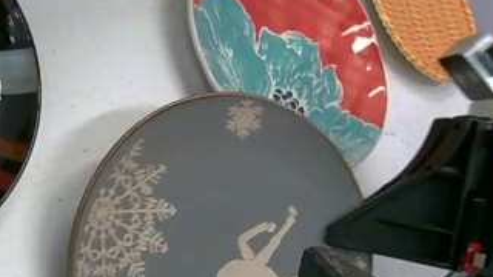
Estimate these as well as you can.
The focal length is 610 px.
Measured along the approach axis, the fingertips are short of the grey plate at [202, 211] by 15.5 centimetres.
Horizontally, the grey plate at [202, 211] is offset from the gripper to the right.
